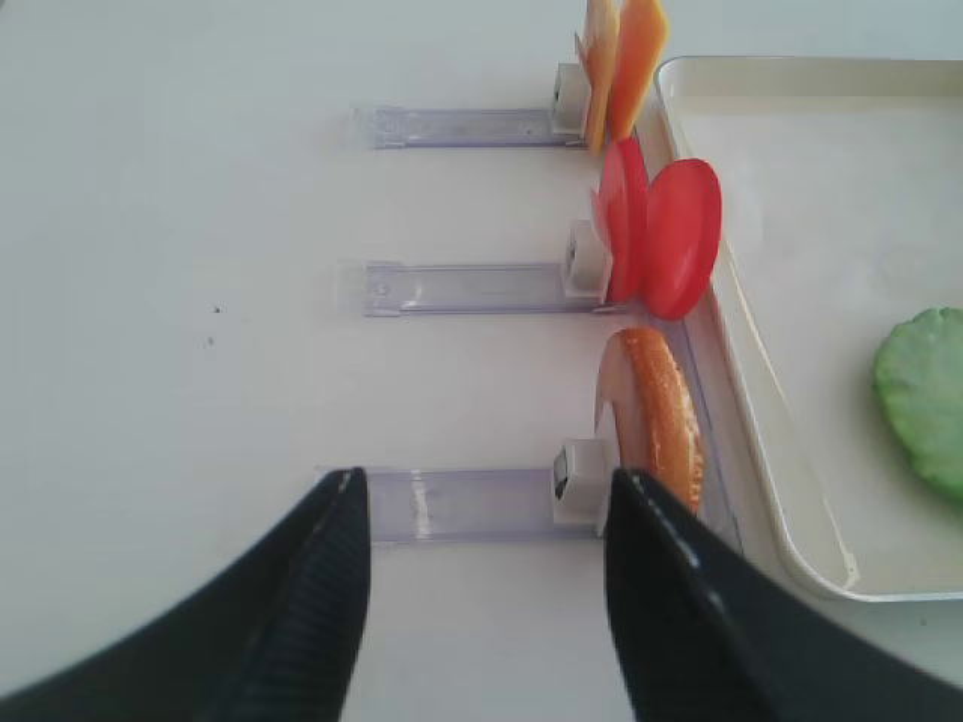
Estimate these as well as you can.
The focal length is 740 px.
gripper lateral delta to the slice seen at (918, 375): 20.8 cm right.
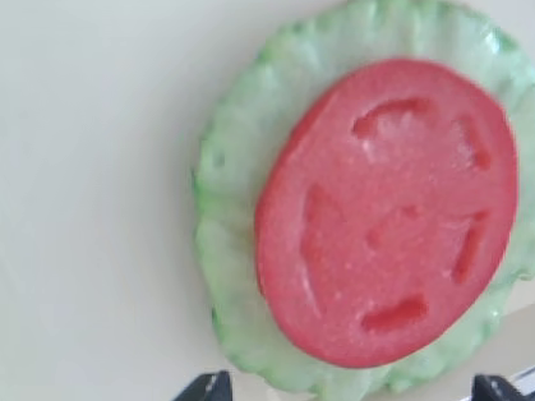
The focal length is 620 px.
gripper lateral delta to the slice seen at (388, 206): 1.0 cm right.
